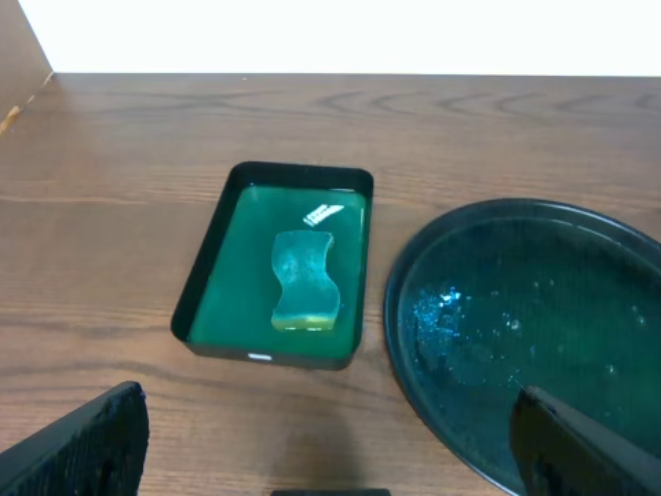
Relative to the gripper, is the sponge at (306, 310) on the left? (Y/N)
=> Y
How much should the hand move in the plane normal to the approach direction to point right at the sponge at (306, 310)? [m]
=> 0.024 m left, then 0.185 m down
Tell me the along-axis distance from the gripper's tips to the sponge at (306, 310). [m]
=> roughly 0.310 m
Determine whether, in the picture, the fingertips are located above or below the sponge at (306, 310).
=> below
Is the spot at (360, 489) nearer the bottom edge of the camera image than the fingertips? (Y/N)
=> Y
